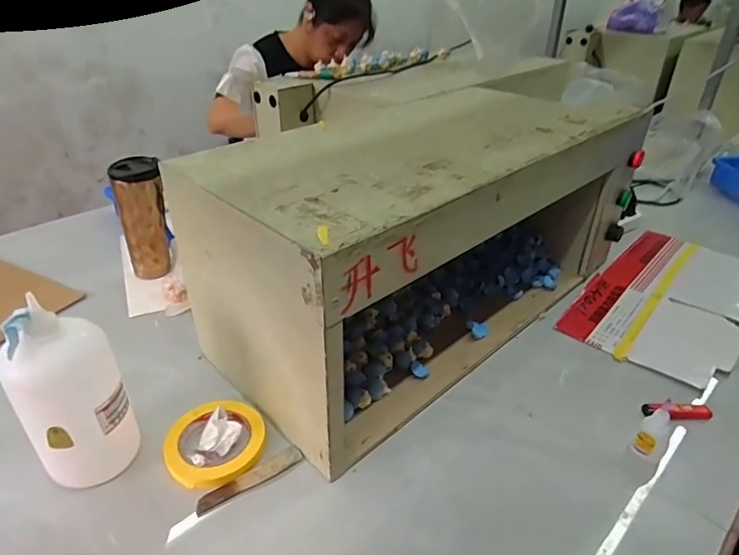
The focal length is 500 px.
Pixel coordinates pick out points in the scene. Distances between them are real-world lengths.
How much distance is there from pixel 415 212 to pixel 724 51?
1048 mm

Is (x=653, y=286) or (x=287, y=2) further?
(x=287, y=2)

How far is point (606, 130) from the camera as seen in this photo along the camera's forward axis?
644 millimetres

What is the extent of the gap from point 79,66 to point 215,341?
68.31 inches

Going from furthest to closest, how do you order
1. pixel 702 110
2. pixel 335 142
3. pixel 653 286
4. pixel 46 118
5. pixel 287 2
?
pixel 287 2
pixel 46 118
pixel 702 110
pixel 653 286
pixel 335 142

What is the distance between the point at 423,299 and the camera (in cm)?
74.6

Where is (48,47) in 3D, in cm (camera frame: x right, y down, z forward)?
(-113.9, -81.5, 176.1)

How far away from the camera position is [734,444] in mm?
565

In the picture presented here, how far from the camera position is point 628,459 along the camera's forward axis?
56.5 centimetres

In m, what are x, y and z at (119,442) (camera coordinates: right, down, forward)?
(-0.262, 0.173, 0.520)

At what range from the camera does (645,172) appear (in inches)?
48.94

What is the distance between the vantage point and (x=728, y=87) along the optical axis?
1.406 metres

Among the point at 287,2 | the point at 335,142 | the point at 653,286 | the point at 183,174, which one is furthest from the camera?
the point at 287,2

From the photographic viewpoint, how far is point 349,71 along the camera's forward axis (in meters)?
0.958

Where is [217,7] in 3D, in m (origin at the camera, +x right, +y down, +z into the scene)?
(-0.611, -1.087, 2.002)

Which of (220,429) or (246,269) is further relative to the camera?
(220,429)

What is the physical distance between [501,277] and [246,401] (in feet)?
1.437

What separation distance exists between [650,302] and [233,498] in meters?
0.668

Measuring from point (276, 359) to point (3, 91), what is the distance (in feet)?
6.030

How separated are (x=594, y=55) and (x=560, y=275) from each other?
3.237ft

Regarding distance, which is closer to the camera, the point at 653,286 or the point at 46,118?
the point at 653,286

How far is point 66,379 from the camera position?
465 mm

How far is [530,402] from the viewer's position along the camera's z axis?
620 millimetres
